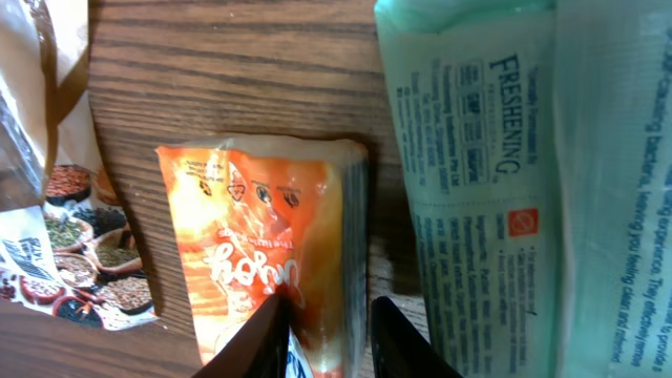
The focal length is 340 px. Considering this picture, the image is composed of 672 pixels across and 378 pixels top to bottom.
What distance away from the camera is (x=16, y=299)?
0.147m

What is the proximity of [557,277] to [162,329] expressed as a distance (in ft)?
0.515

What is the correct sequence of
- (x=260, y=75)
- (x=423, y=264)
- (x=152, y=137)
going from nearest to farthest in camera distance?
(x=423, y=264), (x=260, y=75), (x=152, y=137)

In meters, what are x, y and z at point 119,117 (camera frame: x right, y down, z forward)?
(-0.078, -0.026, 0.123)

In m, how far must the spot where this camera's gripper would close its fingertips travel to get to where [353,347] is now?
0.011

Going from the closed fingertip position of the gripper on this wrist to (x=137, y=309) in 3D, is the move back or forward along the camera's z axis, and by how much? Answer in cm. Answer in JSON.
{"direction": "forward", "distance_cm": 4.2}

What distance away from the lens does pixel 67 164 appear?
0.117 metres

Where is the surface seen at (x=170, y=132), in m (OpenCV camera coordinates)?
(-0.056, -0.019, 0.117)

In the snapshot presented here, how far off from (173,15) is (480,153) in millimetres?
97

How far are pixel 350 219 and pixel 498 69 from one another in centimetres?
4.5

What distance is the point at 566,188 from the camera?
0.057m

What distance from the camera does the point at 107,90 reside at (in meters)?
0.121

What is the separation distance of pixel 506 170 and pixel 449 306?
0.032 metres

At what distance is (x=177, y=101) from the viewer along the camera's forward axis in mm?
111

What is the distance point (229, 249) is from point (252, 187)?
2.0 centimetres

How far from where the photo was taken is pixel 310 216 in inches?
3.05

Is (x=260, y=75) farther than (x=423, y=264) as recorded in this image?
Yes

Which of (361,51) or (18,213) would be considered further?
(18,213)

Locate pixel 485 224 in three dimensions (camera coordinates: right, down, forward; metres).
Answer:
(0.029, 0.007, 0.065)

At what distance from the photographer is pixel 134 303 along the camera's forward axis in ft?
0.448

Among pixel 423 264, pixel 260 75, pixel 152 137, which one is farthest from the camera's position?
pixel 152 137

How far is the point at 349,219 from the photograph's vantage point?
0.083 m

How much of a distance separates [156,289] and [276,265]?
90mm

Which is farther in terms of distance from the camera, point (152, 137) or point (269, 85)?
point (152, 137)

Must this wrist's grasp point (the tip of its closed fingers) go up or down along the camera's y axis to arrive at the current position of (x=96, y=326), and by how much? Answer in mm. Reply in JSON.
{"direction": "down", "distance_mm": 25}

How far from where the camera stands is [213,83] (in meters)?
0.105

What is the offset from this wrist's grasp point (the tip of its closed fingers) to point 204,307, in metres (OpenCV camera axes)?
(-0.038, 0.000, 0.005)
